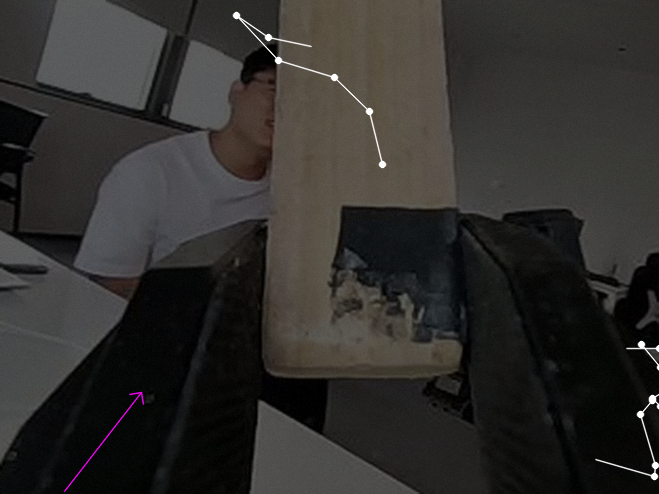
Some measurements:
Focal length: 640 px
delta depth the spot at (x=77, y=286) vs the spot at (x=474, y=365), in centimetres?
100.7 cm.
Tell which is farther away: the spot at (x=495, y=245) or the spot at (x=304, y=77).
The spot at (x=304, y=77).
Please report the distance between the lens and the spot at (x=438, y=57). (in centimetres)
10.6 cm.
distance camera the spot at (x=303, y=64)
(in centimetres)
10.6 cm.
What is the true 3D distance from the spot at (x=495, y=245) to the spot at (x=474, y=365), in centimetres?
1.8 cm.
